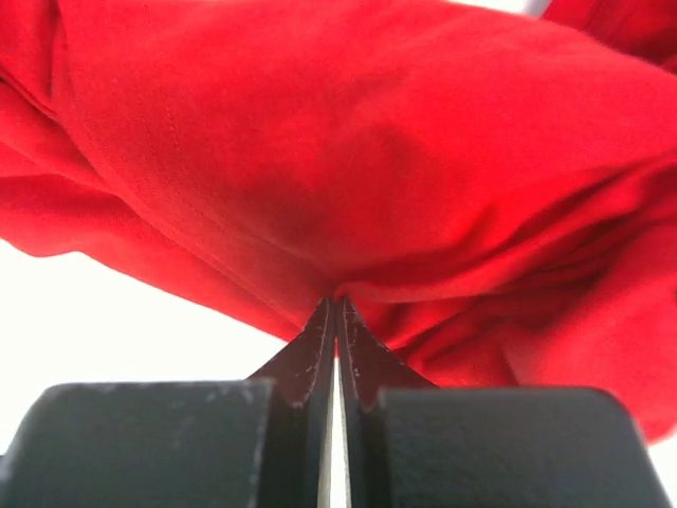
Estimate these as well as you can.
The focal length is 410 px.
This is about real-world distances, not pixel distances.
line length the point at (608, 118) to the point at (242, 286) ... 115 mm
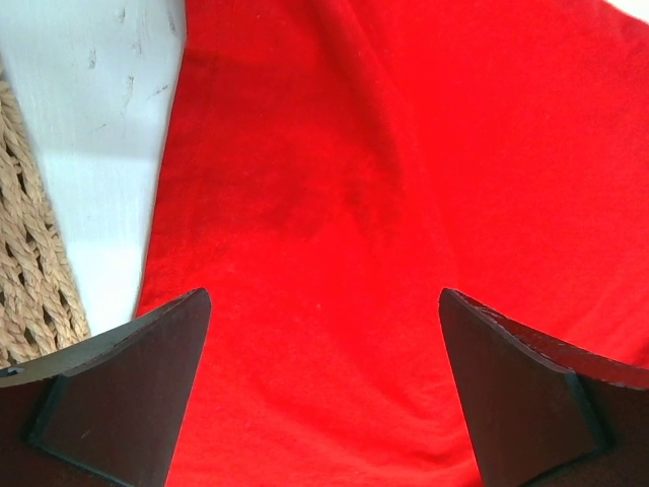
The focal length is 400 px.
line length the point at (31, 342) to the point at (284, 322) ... 127 mm
